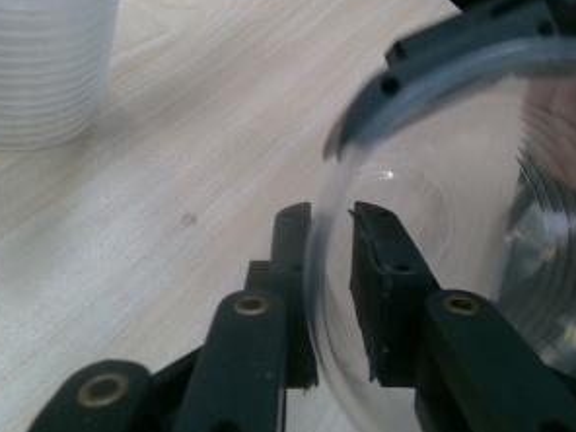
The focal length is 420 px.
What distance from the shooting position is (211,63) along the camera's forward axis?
228 millimetres

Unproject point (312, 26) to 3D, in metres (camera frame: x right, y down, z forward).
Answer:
(0.017, -0.132, 0.291)

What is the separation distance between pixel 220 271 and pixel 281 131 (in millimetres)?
91

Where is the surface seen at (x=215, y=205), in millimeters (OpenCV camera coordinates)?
(-32, -5, 187)

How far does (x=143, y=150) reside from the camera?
18.3 centimetres

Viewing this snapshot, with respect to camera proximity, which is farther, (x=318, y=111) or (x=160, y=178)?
(x=318, y=111)

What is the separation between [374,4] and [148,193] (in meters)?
0.28

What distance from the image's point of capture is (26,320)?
135 millimetres

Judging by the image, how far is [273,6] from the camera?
0.28 m

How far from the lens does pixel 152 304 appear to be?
0.15m

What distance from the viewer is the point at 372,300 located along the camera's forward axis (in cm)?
8.1

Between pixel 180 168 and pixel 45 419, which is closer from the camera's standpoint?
pixel 45 419

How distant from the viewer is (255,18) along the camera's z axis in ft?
0.87

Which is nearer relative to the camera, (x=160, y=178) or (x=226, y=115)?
(x=160, y=178)

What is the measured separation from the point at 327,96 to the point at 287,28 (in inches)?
2.23

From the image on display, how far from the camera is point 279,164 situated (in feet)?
0.71

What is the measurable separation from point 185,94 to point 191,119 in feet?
0.05

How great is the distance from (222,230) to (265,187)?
3.4cm

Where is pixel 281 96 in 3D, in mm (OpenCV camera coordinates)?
(-4, -69, 242)

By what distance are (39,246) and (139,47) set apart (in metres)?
0.11

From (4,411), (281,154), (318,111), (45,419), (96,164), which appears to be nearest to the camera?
(45,419)

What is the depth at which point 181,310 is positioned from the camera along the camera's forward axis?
0.16 meters

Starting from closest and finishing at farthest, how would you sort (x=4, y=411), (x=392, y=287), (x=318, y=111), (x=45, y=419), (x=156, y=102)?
(x=45, y=419) → (x=392, y=287) → (x=4, y=411) → (x=156, y=102) → (x=318, y=111)
